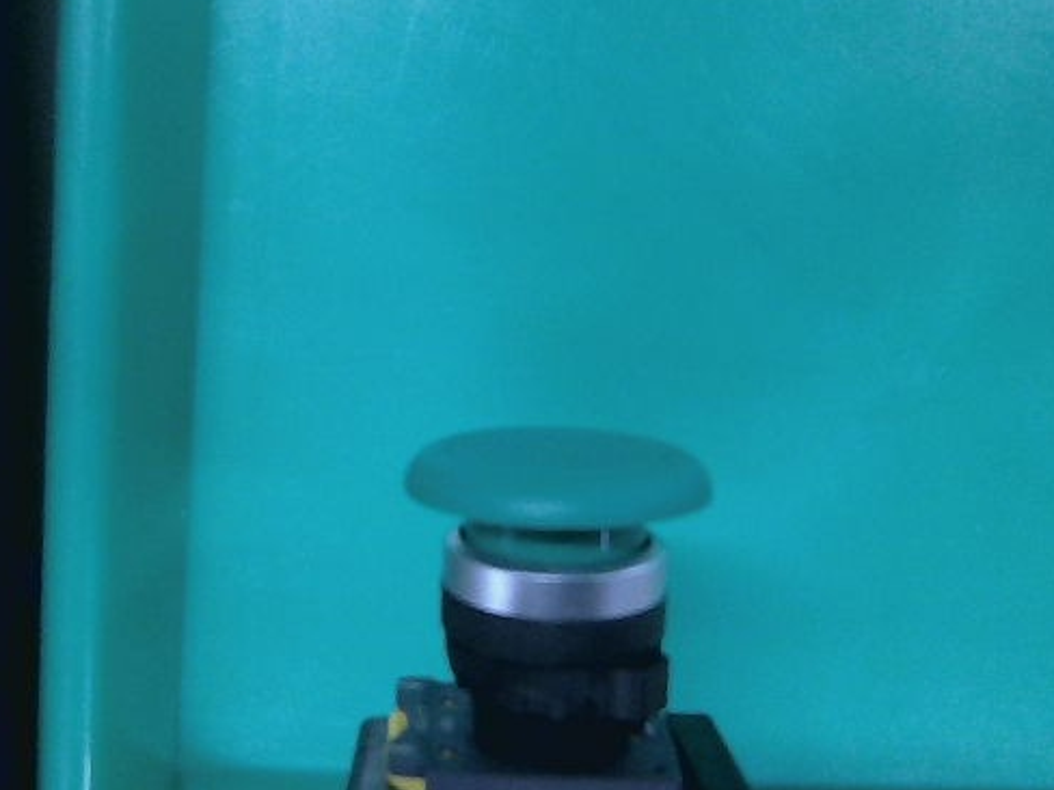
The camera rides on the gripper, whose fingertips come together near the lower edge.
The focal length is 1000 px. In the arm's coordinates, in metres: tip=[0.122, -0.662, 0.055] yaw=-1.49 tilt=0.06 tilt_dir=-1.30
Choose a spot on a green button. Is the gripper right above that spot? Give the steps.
Green button: pixel (497, 478)
Going straight down, the gripper lands at: (536, 776)
Offset right in the image ≈ -0.007 m
Offset up in the image ≈ 0.051 m
Image right, in the arm's axes = (cos(yaw), sin(yaw)) = (cos(-1.49), sin(-1.49)) = (0.081, -0.997)
Image up, in the arm's axes = (-sin(yaw), cos(yaw)) = (0.997, 0.081)
Move = offset right × image right + offset up × image up = -0.007 × (0.081, -0.997) + 0.051 × (0.997, 0.081) = (0.050, 0.011) m
New position = tip + move = (0.122, -0.662) + (0.050, 0.011) = (0.172, -0.651) m
Length of the move = √(0.050² + 0.011²) = 0.051 m
Lined up (within 0.02 m)? 0.051 ≥ 0.02, so no
